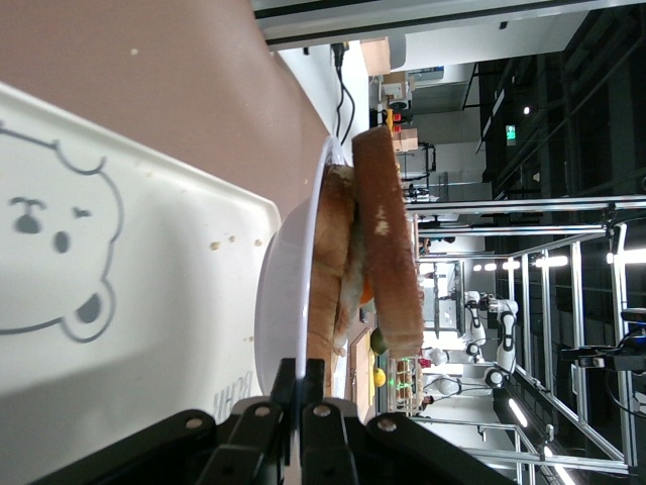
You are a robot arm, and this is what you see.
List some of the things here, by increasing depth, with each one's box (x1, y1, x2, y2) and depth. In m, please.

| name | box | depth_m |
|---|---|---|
| brown bread slice | [352, 127, 423, 358] | 0.157 |
| white bear tray | [0, 85, 280, 484] | 0.235 |
| yellow lemon | [373, 368, 387, 387] | 1.325 |

